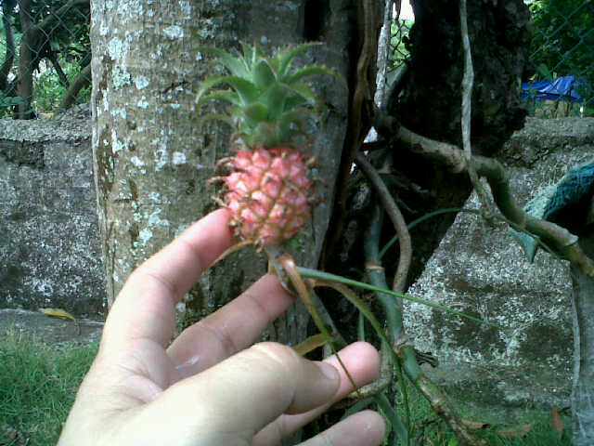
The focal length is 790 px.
point 192,60 z-depth: 17.0 inches
the green leaf near 391,293 z-depth: 15.0 inches
the ornamental pineapple fruit z-depth: 14.8 inches
the pineapple stem z-depth: 14.9 inches
the pineapple crown z-depth: 14.5 inches
point 194,155 z-depth: 17.2 inches
3D dist the pineapple crown near 263,95 to the pineapple stem near 311,307: 4.0 inches
the ornamental pineapple fruit near 264,140 / the green leaf near 391,293 distance: 3.7 inches
